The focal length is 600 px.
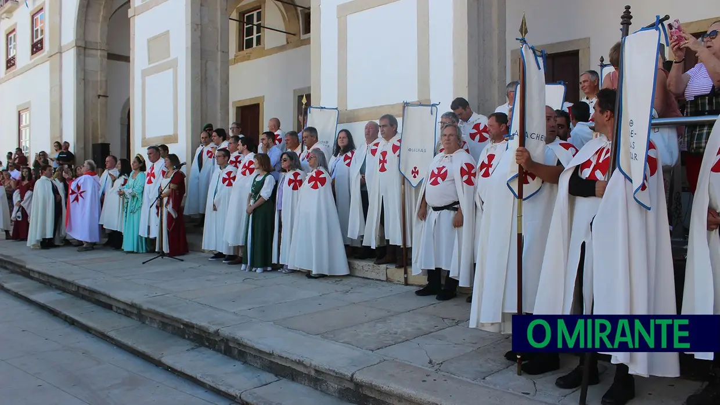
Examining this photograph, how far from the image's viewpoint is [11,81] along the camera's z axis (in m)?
19.6

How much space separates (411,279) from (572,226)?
3.32 meters

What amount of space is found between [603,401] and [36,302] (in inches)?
256

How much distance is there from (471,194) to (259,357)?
2.52m

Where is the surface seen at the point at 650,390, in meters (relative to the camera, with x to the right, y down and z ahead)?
(1.63, 1.05, 3.34)

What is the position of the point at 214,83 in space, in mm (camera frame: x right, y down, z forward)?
(-2772, -2274, 11383)

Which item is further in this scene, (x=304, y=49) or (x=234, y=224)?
(x=304, y=49)

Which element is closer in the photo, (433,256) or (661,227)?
(661,227)

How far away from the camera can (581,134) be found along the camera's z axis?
16.8 feet

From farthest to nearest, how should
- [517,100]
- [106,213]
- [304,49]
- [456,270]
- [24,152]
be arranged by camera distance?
[24,152], [304,49], [106,213], [456,270], [517,100]

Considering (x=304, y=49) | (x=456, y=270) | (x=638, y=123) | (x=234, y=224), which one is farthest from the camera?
(x=304, y=49)

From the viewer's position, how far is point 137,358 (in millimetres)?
5004

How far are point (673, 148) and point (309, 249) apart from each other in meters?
4.48

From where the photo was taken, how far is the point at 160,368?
472cm

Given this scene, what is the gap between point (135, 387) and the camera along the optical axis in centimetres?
427

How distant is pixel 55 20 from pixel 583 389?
1722 centimetres

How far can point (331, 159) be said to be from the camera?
8.01 metres

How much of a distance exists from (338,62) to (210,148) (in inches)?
125

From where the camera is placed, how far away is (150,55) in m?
12.3

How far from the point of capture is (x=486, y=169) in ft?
16.4

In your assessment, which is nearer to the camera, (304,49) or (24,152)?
(304,49)

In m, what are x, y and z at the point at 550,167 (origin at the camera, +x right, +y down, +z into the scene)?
(1.19, -0.22, 3.73)

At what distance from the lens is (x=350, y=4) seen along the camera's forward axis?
829 centimetres
